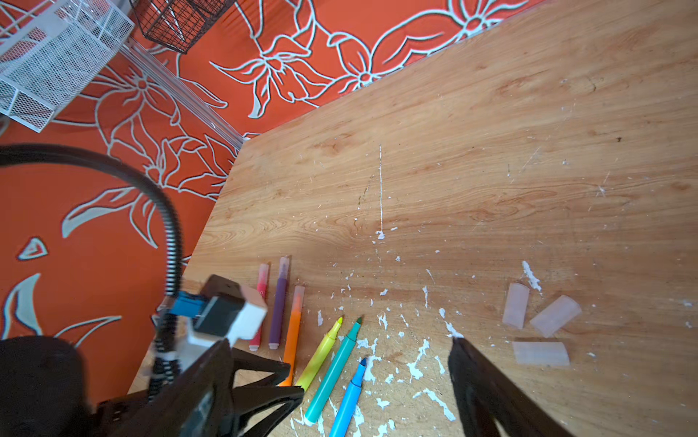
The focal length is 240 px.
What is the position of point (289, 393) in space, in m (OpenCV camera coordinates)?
(-0.053, 0.169, 0.247)

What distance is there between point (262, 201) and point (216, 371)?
52.7 cm

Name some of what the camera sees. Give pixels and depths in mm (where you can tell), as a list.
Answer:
- white wire-mesh basket [49, 75]
- small translucent plastic pen caps [516, 310]: 228 mm

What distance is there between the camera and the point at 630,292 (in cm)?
19.9

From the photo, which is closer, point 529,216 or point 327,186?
point 529,216

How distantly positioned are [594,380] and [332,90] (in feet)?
2.135

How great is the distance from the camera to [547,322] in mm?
211

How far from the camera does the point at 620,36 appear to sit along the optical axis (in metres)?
0.300

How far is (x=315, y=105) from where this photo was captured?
68.8cm

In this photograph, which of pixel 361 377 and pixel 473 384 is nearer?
pixel 473 384

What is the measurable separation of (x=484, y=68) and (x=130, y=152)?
80.2 centimetres

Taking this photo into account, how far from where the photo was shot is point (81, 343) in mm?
508

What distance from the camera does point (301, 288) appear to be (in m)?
0.381

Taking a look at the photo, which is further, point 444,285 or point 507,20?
point 507,20

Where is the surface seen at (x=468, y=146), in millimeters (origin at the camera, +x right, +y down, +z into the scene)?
(180, -88, 346)

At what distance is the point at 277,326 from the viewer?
1.222 ft

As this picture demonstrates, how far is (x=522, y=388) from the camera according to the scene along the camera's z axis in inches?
8.17

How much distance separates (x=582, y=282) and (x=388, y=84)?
45.5 cm
